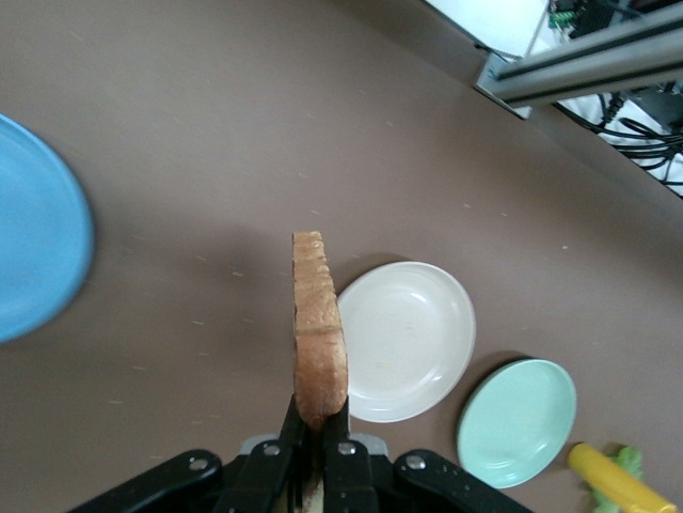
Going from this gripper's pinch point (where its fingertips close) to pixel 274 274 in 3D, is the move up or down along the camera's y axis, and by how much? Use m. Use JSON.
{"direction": "up", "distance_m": 0.048}

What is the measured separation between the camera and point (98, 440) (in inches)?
16.41

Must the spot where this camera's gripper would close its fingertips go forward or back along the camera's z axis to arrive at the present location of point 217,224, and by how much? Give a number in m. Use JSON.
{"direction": "forward", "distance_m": 0.248}

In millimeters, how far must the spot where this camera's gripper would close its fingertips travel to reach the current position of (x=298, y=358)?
41

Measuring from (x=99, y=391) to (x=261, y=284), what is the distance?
190 mm

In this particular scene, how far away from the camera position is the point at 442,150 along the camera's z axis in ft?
1.574

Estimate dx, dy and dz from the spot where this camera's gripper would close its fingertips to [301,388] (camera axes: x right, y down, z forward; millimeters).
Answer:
(-4, -21, -29)

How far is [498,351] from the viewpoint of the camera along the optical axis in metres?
0.577

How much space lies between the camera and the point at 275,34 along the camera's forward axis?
0.393m

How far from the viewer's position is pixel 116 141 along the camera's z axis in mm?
366

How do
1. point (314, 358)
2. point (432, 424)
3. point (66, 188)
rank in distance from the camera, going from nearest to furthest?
point (314, 358) < point (66, 188) < point (432, 424)

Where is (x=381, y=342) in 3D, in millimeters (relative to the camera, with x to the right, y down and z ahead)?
(44, 98, 499)

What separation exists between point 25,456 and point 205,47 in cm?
42.4

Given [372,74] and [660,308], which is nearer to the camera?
[372,74]

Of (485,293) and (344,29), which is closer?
(344,29)

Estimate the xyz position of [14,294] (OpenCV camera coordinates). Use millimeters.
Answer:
(-286, 29, 354)

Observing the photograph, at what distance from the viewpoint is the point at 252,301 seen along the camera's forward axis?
0.442 m

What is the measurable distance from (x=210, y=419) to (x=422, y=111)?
0.414m

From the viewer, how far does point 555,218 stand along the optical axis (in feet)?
1.839

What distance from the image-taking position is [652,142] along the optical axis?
58.1 cm

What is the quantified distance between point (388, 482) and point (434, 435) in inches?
19.96

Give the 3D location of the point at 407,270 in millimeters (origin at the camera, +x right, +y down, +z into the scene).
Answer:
(72, 11, 481)

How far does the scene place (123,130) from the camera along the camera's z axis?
366 mm

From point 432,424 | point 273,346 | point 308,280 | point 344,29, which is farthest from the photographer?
point 432,424

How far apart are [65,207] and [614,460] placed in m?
0.900

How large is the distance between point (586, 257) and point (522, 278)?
11.7cm

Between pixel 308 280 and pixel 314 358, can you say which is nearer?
pixel 314 358
